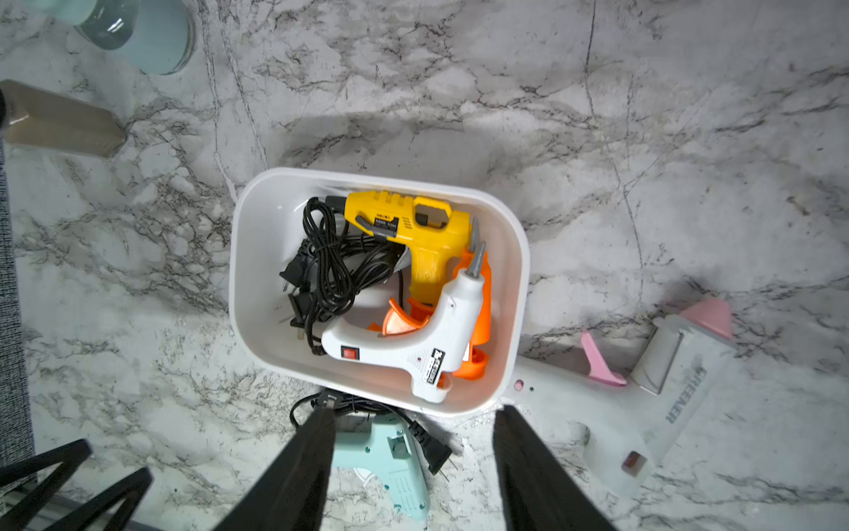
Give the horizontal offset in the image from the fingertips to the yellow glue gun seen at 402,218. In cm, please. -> Roughly 1.2 cm left for the yellow glue gun seen at 402,218.
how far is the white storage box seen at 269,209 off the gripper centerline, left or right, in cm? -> Roughly 13.9 cm left for the white storage box seen at 269,209.
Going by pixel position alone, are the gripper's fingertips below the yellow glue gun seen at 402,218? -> Yes.
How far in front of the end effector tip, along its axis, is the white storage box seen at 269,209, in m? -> That'd be 0.207 m.
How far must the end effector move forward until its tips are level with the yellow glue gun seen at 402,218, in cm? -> The yellow glue gun seen at 402,218 is 16.5 cm ahead.
